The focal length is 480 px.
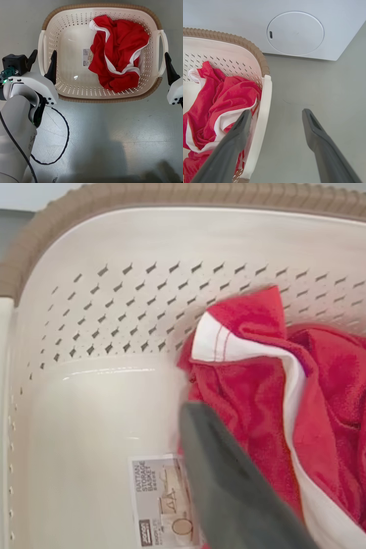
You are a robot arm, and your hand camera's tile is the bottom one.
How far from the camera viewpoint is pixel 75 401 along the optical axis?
11.33 inches

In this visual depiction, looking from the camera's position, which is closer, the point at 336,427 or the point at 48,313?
the point at 48,313

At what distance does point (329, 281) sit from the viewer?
10.93 inches

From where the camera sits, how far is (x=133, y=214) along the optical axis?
195 millimetres

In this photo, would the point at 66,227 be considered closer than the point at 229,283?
Yes

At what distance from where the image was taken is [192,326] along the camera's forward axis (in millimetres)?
290

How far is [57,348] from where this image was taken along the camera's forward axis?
0.263 meters

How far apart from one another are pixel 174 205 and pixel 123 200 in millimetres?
24

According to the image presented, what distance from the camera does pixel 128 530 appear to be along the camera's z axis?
0.928 ft

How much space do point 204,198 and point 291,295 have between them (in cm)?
9.8

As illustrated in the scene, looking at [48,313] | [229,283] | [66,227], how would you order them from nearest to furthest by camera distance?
[66,227] < [48,313] < [229,283]

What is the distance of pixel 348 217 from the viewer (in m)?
0.239

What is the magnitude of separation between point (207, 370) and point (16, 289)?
170mm

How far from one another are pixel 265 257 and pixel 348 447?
0.110 meters

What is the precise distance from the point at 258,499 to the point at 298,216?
0.595 feet

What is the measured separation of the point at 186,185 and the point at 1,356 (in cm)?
10.8

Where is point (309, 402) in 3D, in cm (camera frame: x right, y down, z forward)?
(6.3, 1.8, 26.1)

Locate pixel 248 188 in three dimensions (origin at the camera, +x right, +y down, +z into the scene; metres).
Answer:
(0.028, -0.077, 0.212)

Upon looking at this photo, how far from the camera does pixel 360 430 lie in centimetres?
27.0

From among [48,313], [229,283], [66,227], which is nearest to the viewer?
[66,227]

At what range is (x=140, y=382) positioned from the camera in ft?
1.010

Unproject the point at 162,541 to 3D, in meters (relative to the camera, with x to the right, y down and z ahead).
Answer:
(-0.013, 0.103, 0.288)
